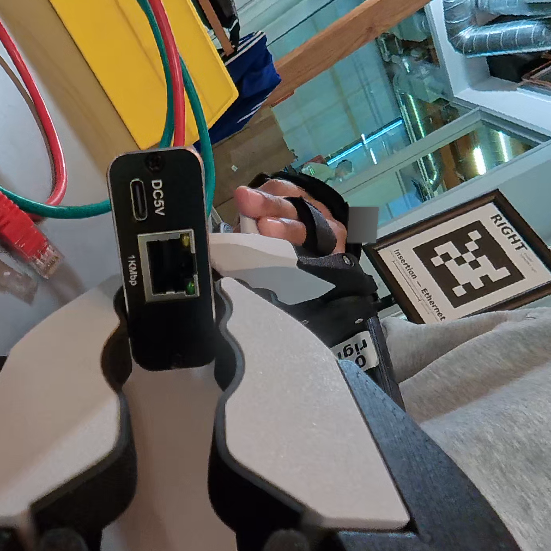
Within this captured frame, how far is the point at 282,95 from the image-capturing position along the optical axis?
2915 millimetres

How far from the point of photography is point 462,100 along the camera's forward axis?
14.575 feet

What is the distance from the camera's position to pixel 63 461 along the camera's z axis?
63 mm

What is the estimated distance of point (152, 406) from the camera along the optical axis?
0.213 m

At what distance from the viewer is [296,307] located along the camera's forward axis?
0.899 feet

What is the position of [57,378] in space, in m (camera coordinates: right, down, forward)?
(-0.043, 0.020, 0.078)

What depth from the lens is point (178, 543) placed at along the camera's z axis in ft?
0.587

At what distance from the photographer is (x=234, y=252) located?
0.699 ft

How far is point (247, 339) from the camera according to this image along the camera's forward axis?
9.8 centimetres

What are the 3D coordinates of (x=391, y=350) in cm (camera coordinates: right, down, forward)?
(11.0, 7.9, 48.1)

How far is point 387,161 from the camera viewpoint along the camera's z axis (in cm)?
434.9

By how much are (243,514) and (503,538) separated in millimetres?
36

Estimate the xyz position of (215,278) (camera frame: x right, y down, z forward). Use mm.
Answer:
(-31, 2, 211)
